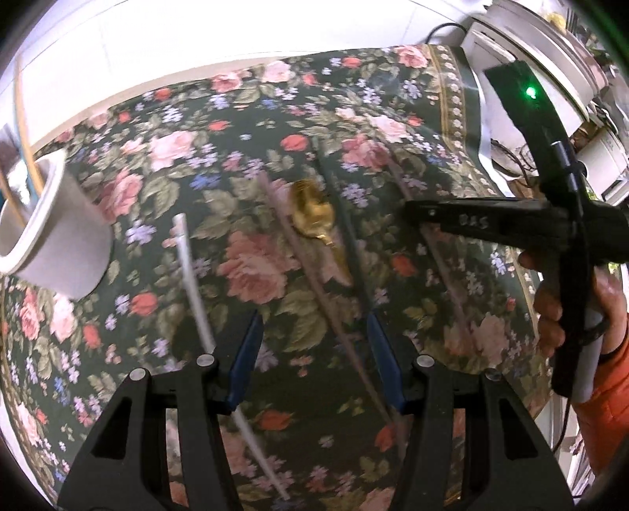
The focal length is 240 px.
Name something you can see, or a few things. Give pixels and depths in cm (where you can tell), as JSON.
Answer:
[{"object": "white cup", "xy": [59, 244]}, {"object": "gold spoon", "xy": [315, 220], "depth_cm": 18.5}, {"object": "white chopstick", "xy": [193, 275], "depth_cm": 16.0}]

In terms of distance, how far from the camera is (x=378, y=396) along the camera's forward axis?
15.0 cm

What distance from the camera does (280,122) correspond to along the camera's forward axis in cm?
23.8

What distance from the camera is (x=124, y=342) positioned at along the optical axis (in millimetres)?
130

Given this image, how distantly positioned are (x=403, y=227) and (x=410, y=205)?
2.0 cm

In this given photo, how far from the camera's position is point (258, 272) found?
172mm

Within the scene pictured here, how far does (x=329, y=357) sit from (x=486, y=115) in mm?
367

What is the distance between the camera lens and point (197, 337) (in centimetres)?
14.5

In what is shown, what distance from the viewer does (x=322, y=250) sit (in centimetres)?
18.8

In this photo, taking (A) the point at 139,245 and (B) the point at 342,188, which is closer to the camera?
(A) the point at 139,245

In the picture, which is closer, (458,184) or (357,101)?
(458,184)

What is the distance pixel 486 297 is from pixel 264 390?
0.220 m

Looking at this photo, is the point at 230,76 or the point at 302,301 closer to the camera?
the point at 302,301

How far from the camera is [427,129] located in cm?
29.0

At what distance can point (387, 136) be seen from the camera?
26.3 centimetres

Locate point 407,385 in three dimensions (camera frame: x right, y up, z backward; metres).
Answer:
(0.031, -0.044, -0.068)

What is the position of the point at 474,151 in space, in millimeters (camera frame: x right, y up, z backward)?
(249, 159, -293)

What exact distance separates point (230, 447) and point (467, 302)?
22.9cm
